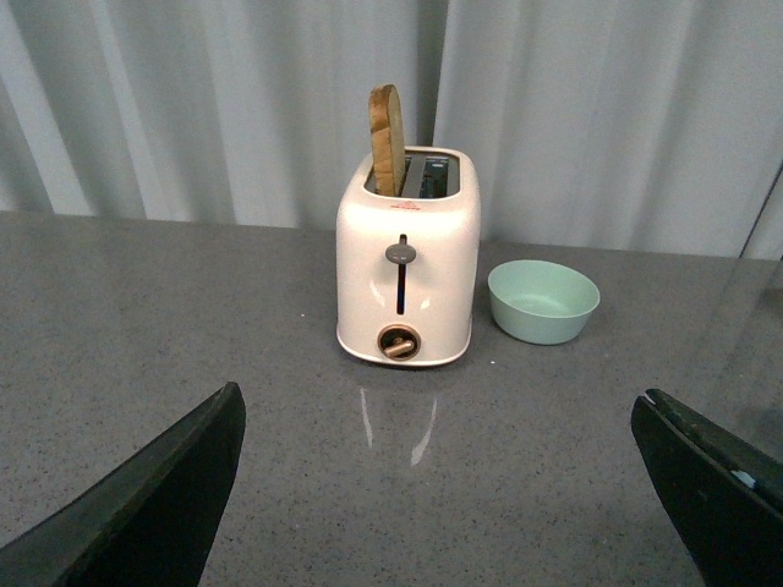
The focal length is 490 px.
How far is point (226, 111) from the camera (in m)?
0.67
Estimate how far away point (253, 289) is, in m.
0.60
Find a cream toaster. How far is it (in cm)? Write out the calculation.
Pixel: (406, 245)
Edges: (337, 256), (476, 256)
Size in pixels = 476 - 337 = 139 px
Actual size ≈ 12.0 cm
Depth = focal length * actual size / size in pixels = 490 * 12.0 / 139 = 42.3 cm
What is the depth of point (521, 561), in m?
0.32
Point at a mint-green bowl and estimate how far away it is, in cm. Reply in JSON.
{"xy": [542, 300], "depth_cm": 58.9}
